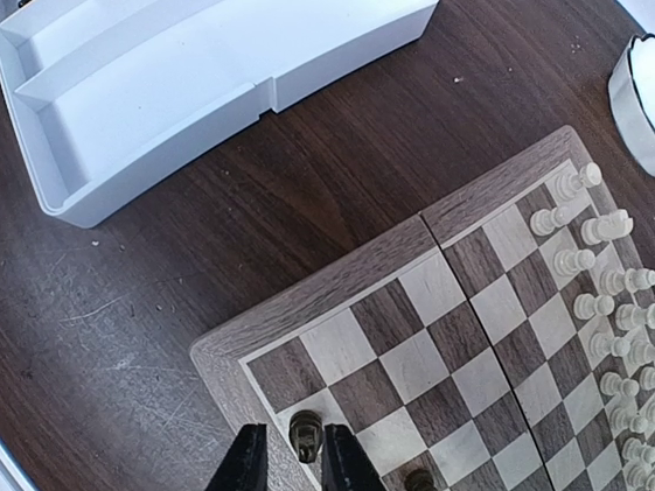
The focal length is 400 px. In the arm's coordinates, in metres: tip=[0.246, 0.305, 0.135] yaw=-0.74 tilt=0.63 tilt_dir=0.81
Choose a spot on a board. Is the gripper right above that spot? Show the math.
Board: pixel (439, 343)
Going straight down, the gripper lands at: (291, 384)
Gap right in the picture: about 0.079 m
Gap up in the picture: about 0.018 m
Picture right, in the arm's axes = (cos(yaw), sin(yaw)) = (cos(-0.74), sin(-0.74)) = (0.738, -0.674)
Picture up, in the arm's axes = (-sin(yaw), cos(yaw)) = (0.674, 0.738)
Move = gap right * picture right + gap up * picture up = 0.079 * (0.738, -0.674) + 0.018 * (0.674, 0.738) = (0.070, -0.040) m
Goal = tip + move = (0.246, 0.305) + (0.070, -0.040) = (0.316, 0.265) m
Length of the move = sqrt(0.070^2 + (-0.040)^2) = 0.081 m
Lined up (within 0.02 m)? 0.081 >= 0.02, so no
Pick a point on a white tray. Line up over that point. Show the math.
White tray: pixel (148, 57)
Going straight down, the gripper lands at: (291, 384)
Gap right in the picture: about -0.095 m
Gap up in the picture: about 0.208 m
Picture right, in the arm's axes = (cos(yaw), sin(yaw)) = (cos(-0.74), sin(-0.74)) = (0.738, -0.674)
Picture up, in the arm's axes = (-sin(yaw), cos(yaw)) = (0.674, 0.738)
Move = gap right * picture right + gap up * picture up = -0.095 * (0.738, -0.674) + 0.208 * (0.674, 0.738) = (0.070, 0.218) m
Goal = tip + move = (0.246, 0.305) + (0.070, 0.218) = (0.316, 0.523) m
Length of the move = sqrt(0.070^2 + 0.218^2) = 0.229 m
Already lined up (within 0.02 m)? 0.229 >= 0.02, so no
